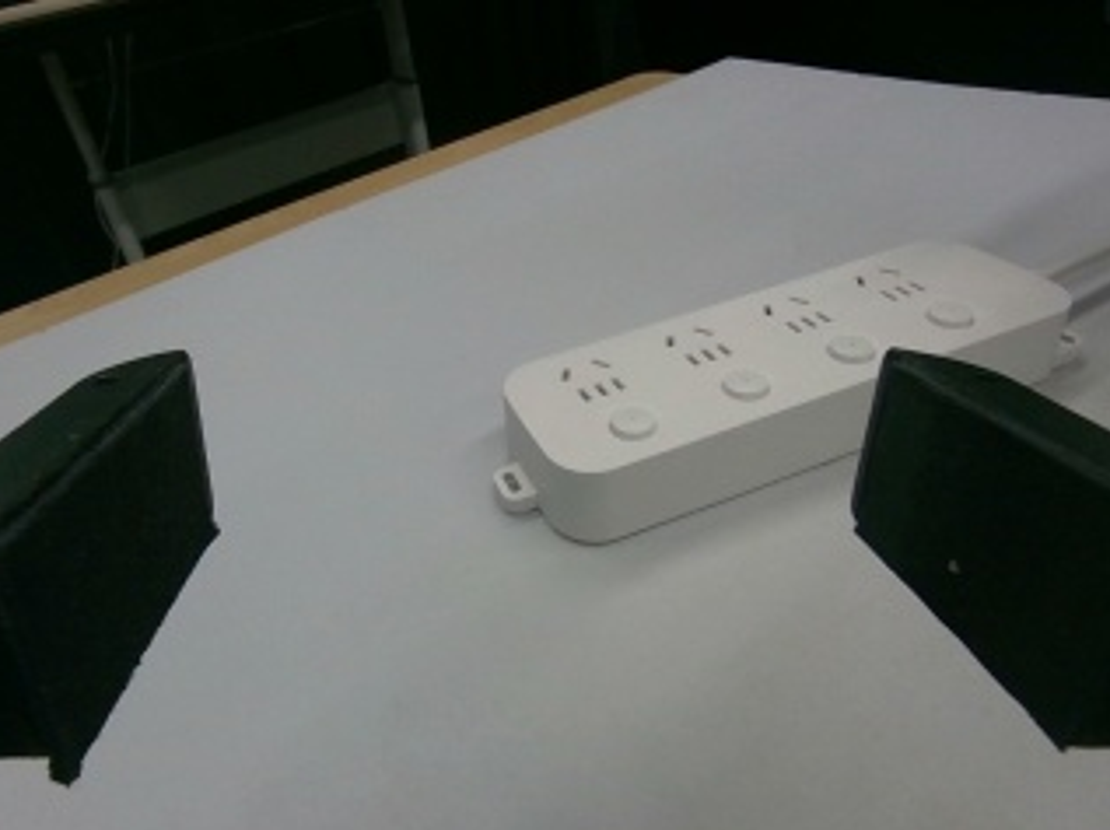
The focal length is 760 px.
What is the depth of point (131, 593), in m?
0.080
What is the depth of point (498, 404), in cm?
32.6
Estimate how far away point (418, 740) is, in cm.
20.6
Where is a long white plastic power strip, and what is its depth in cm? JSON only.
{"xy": [674, 415], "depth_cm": 25.2}
